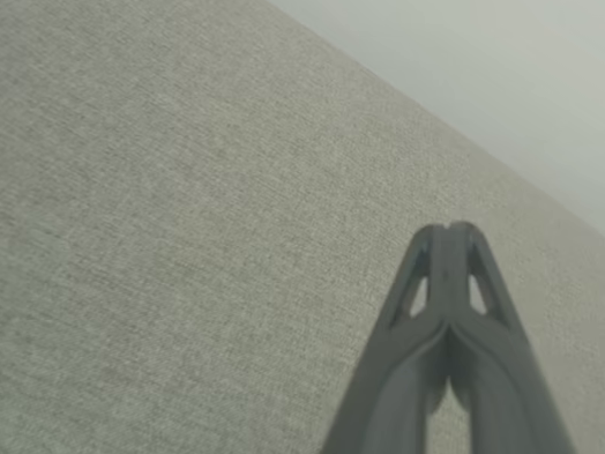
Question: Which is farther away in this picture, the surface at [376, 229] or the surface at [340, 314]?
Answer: the surface at [376, 229]

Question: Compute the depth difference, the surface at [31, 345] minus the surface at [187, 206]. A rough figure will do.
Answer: -56 millimeters

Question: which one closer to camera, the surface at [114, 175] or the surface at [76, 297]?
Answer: the surface at [76, 297]

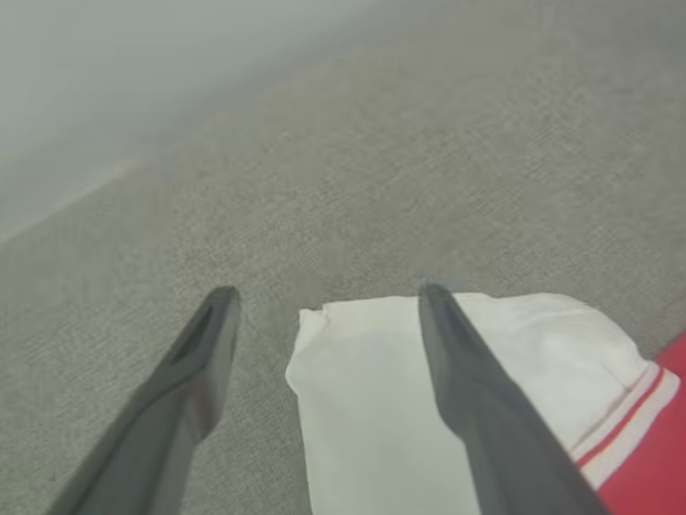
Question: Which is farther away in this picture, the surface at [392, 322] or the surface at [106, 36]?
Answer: the surface at [106, 36]

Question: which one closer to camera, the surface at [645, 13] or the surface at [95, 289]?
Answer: the surface at [95, 289]

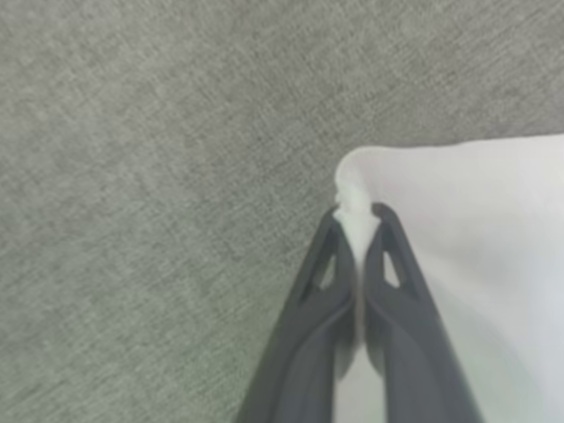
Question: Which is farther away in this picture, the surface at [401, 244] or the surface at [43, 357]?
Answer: the surface at [43, 357]

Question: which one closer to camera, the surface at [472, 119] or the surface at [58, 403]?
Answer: the surface at [472, 119]

